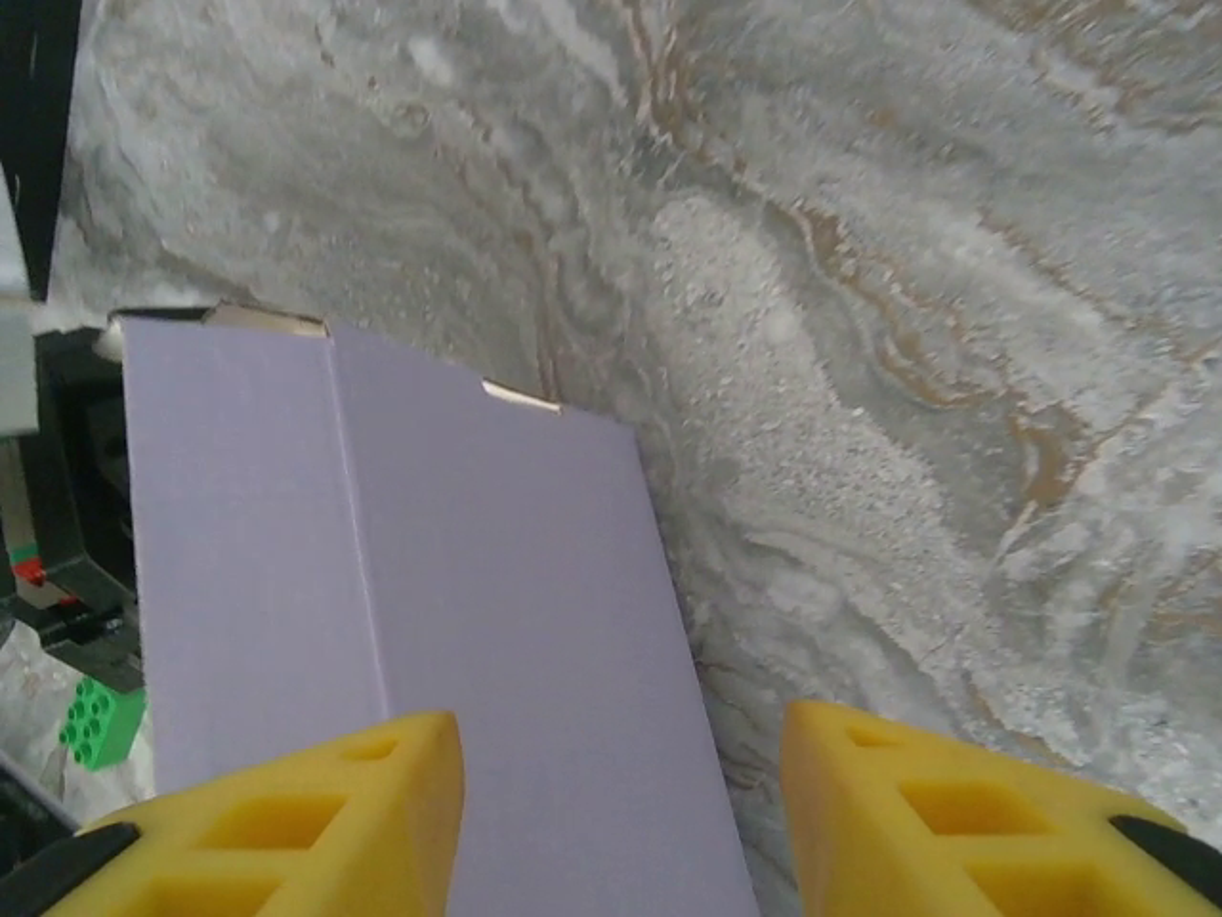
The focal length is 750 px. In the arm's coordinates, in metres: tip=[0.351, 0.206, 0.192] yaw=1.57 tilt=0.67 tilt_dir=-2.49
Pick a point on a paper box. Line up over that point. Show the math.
Paper box: at (421, 574)
Going straight down, the gripper lands at: (843, 594)
Gap right in the picture ~ -0.065 m
Gap up in the picture ~ 0.017 m
Picture right, in the arm's axes = (cos(yaw), sin(yaw)) = (cos(1.57), sin(1.57)) = (0.001, 1.000)
Picture up, in the arm's axes = (-sin(yaw), cos(yaw)) = (-1.000, 0.001)
Move = gap right * picture right + gap up * picture up = -0.065 * (0.001, 1.000) + 0.017 * (-1.000, 0.001) = (-0.017, -0.065) m
Goal = tip + move = (0.351, 0.206) + (-0.017, -0.065) = (0.334, 0.141) m
Distance to move = sqrt((-0.017)**2 + (-0.065)**2) = 0.067 m
Already lined up (within 0.02 m)? 0.067 >= 0.02, so no
